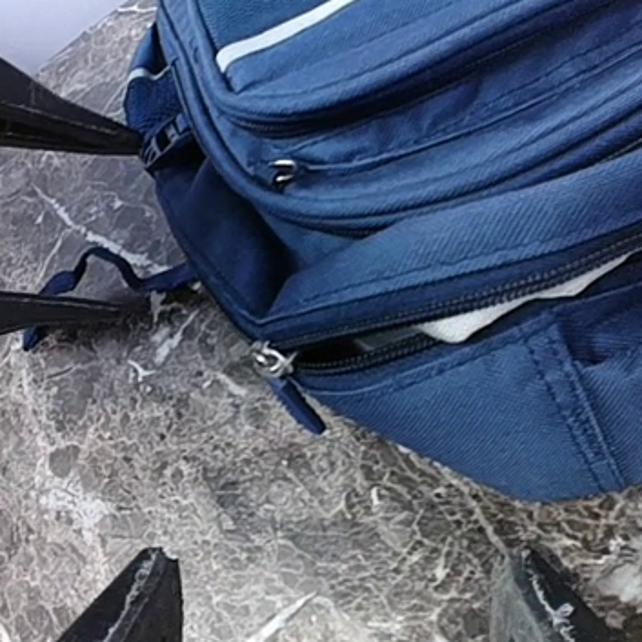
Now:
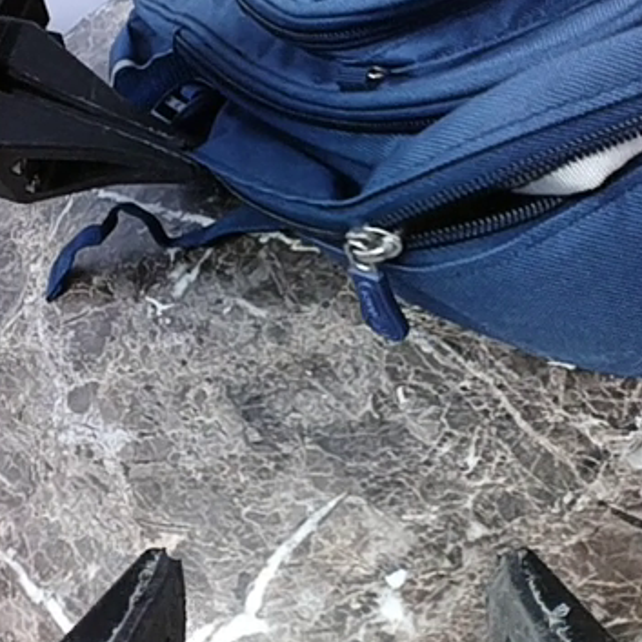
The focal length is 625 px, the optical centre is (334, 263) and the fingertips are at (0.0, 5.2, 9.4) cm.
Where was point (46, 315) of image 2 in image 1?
[31, 366]
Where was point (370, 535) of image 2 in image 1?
[335, 638]
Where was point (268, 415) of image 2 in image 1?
[242, 503]
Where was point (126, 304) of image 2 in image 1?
[108, 365]
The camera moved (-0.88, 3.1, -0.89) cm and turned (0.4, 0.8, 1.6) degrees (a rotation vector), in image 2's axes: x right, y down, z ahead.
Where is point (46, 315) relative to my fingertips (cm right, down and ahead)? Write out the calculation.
In image 1: (31, 366)
Lens distortion: too large to triangulate
Depth ≈ 28.5 cm
Right of the camera ≈ -14.2 cm
Down from the camera ≈ 2.6 cm
From the fingertips = (right, down, depth) − fingertips = (-14.2, 2.6, 28.5) − (0.0, 5.2, 9.4) = (-14.2, -2.6, 19.1) cm
Would closing now pinch that exact spot? no
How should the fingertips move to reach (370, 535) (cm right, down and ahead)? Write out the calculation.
In image 1: (335, 638)
Lens distortion: too large to triangulate
Depth ≈ 16.2 cm
Right of the camera ≈ 1.0 cm
Down from the camera ≈ 7.5 cm
From the fingertips = (right, down, depth) − fingertips = (1.0, 7.5, 16.2) − (0.0, 5.2, 9.4) = (1.0, 2.3, 6.8) cm
Would closing now pinch that exact spot? no
